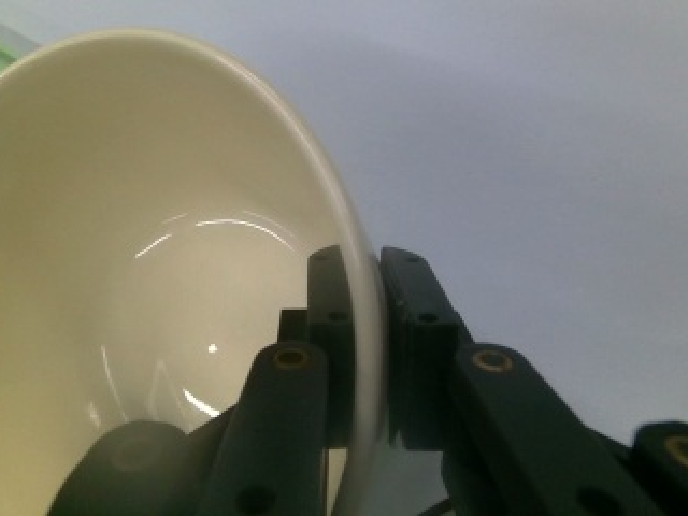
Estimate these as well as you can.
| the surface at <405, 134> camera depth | 0.160 meters. |
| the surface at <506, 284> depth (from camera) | 0.140 meters. |
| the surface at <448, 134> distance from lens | 0.156 meters. |
